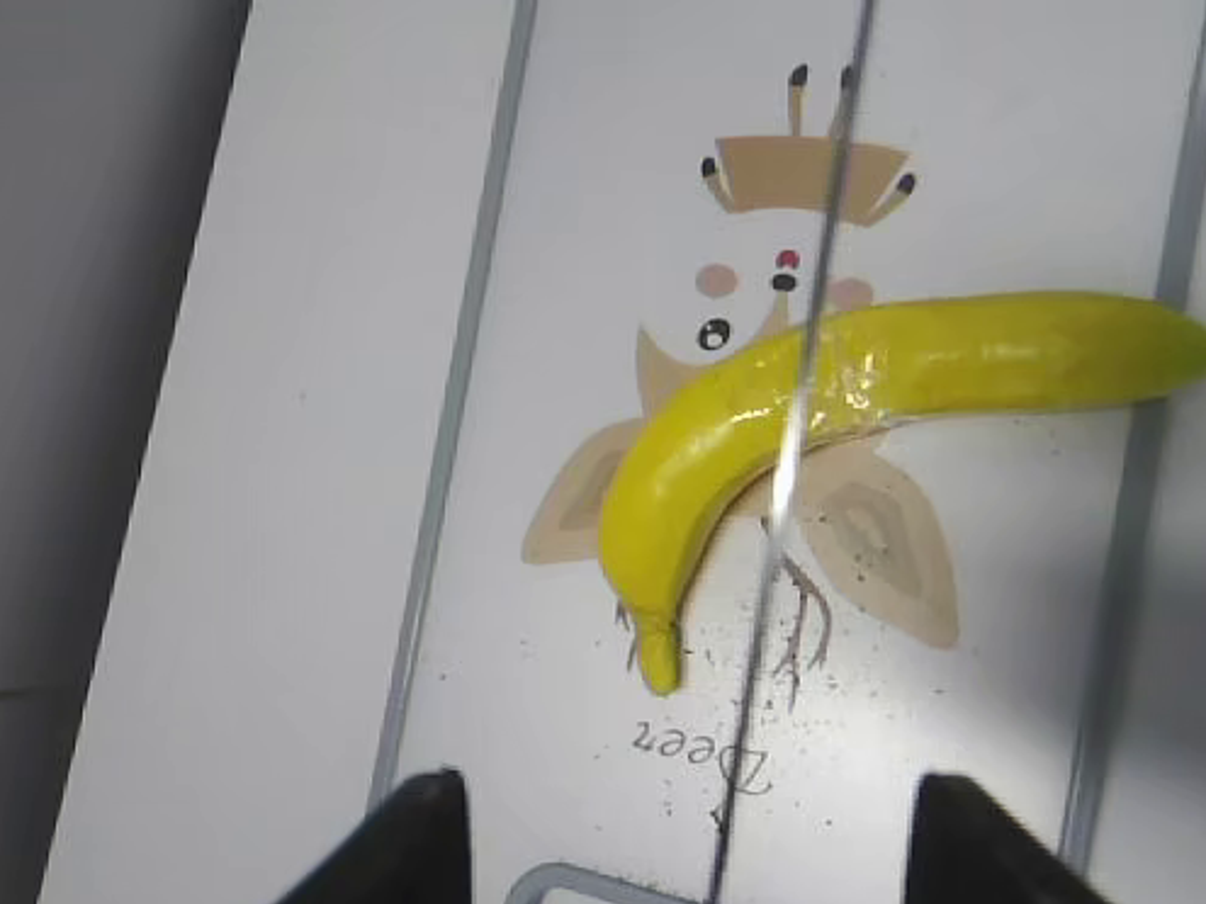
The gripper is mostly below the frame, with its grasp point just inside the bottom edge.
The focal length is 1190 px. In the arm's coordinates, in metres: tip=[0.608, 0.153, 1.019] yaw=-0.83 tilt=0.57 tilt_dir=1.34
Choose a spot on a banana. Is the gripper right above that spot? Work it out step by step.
Banana: pixel (1015, 351)
Spot straight below the gripper: (956, 747)
Error right in the image ≈ 0.020 m
Error up in the image ≈ 0.105 m
Image right, in the arm's axes = (cos(yaw), sin(yaw)) = (cos(-0.83), sin(-0.83)) = (0.675, -0.738)
Image up, in the arm's axes = (-sin(yaw), cos(yaw)) = (0.738, 0.675)
Move = error right × image right + error up × image up = 0.020 × (0.675, -0.738) + 0.105 × (0.738, 0.675) = (0.091, 0.056) m
Target = tip + move = (0.608, 0.153) + (0.091, 0.056) = (0.699, 0.209) m
Length of the move = √(0.091² + 0.056²) = 0.107 m
Lined up (within 0.02 m)? 0.107 ≥ 0.02, so no
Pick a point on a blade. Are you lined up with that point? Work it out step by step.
Blade: pixel (789, 460)
Spot straight below the gripper: (956, 747)
Error right in the image ≈ -0.043 m
Error up in the image ≈ 0.081 m
Image right, in the arm's axes = (cos(yaw), sin(yaw)) = (cos(-0.83), sin(-0.83)) = (0.675, -0.738)
Image up, in the arm's axes = (-sin(yaw), cos(yaw)) = (0.738, 0.675)
Move = error right × image right + error up × image up = -0.043 × (0.675, -0.738) + 0.081 × (0.738, 0.675) = (0.031, 0.086) m
Target = tip + move = (0.608, 0.153) + (0.031, 0.086) = (0.639, 0.239) m
Length of the move = √(0.031² + 0.086²) = 0.091 m
Lined up (within 0.02 m)? 0.091 ≥ 0.02, so no
